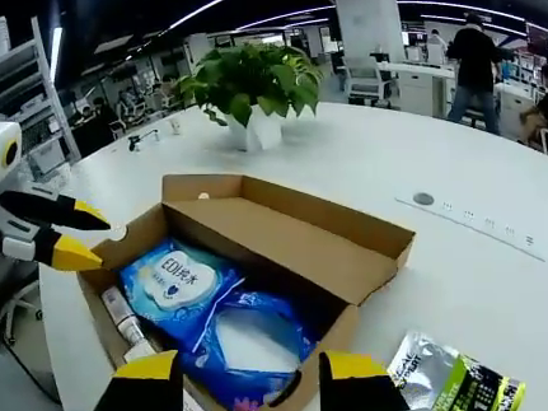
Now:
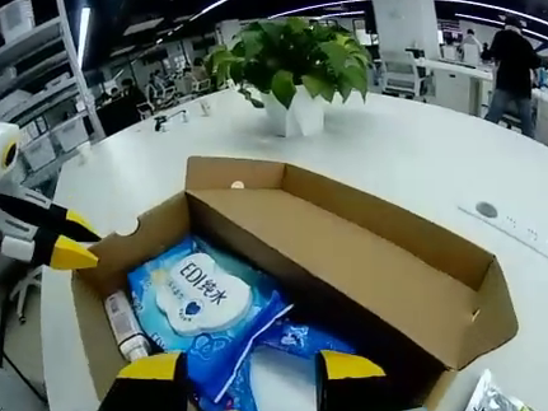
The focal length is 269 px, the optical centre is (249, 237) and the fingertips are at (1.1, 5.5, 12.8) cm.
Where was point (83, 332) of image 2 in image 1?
[92, 312]
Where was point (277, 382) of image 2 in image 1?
[235, 329]
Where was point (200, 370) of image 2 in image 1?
[180, 331]
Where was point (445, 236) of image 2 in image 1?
[373, 222]
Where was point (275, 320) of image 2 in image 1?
[232, 289]
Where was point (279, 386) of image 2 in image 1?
[236, 332]
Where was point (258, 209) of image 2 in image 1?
[222, 213]
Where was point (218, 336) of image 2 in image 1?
[192, 307]
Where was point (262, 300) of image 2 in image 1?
[223, 278]
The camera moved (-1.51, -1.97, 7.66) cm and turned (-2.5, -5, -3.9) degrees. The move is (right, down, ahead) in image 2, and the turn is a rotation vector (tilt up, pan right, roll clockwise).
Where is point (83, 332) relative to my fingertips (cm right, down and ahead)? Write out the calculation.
Match in image 1: (92, 312)
Lens distortion: too large to triangulate
Depth ≈ 16.4 cm
Right of the camera ≈ -12.5 cm
Down from the camera ≈ 7.2 cm
Offset = (right, down, depth) - fingertips = (-12.5, 7.2, 16.4) - (1.1, 5.5, 12.8) = (-13.6, 1.7, 3.6) cm
Would closing now pinch that exact spot? no
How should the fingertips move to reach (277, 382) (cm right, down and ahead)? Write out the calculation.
Match in image 1: (235, 329)
Lens distortion: too large to triangulate
Depth ≈ 15.4 cm
Right of the camera ≈ 1.8 cm
Down from the camera ≈ 9.3 cm
Offset = (right, down, depth) - fingertips = (1.8, 9.3, 15.4) - (1.1, 5.5, 12.8) = (0.7, 3.8, 2.6) cm
Would closing now pinch that exact spot? no
